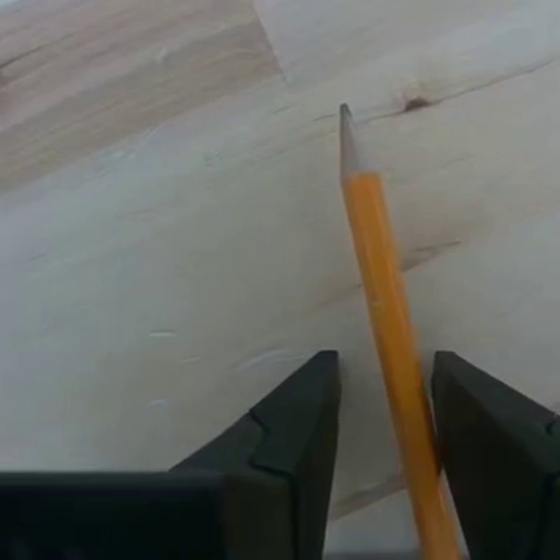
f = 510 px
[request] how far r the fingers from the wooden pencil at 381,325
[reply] 1.2 centimeters.
